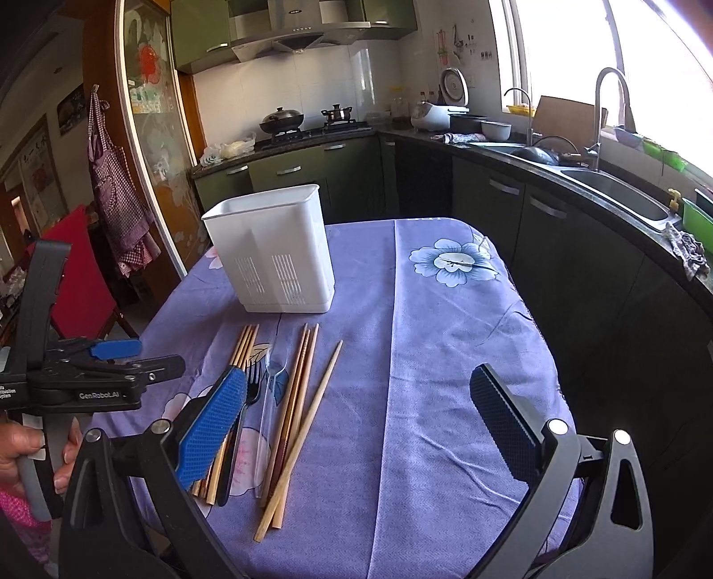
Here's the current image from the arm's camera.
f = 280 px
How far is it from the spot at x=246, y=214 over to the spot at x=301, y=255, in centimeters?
7.9 centimeters

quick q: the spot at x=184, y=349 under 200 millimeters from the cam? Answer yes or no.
no

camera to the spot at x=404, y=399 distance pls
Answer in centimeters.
25.0 centimeters

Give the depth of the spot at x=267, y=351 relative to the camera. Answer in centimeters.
32.3 centimeters

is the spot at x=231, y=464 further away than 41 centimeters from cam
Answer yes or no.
no

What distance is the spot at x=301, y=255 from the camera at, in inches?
12.0 inches

